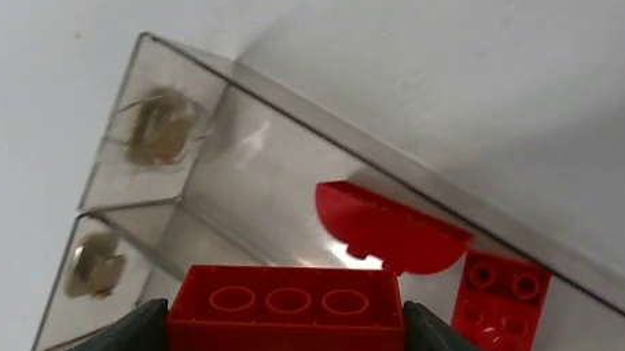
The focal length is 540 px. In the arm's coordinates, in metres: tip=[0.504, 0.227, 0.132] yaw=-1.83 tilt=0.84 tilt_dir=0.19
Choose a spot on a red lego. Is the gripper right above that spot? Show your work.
Red lego: at (258, 325)
Going straight down, the gripper lands at: (284, 314)
Offset right in the image ≈ 0.002 m
Offset up in the image ≈ 0.001 m
Image right, in the arm's axes = (cos(yaw), sin(yaw)) = (cos(-1.83), sin(-1.83)) = (-0.256, -0.967)
Image up, in the arm's axes = (-sin(yaw), cos(yaw)) = (0.967, -0.256)
Move = offset right * image right + offset up * image up = 0.002 * (-0.256, -0.967) + 0.001 * (0.967, -0.256) = (0.000, -0.002) m
Goal = tip + move = (0.504, 0.227) + (0.000, -0.002) = (0.504, 0.225) m
Length of the move = sqrt(0.000^2 + (-0.002)^2) = 0.002 m
Lined up (within 0.02 m)? 0.002 < 0.02, so yes
